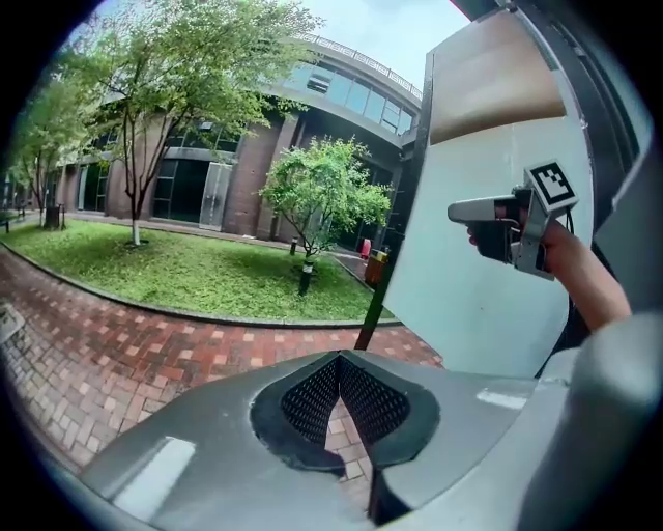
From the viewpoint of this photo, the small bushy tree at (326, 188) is 229.4cm away.
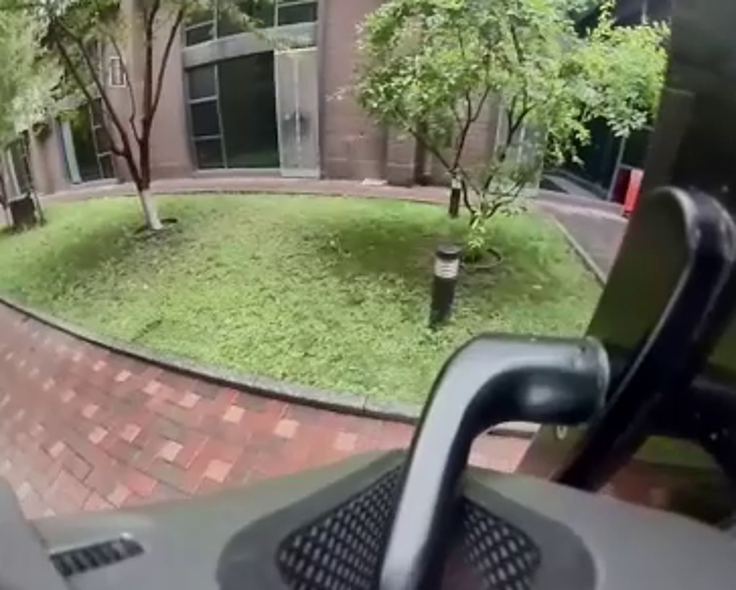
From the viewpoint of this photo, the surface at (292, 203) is 440.6cm away.
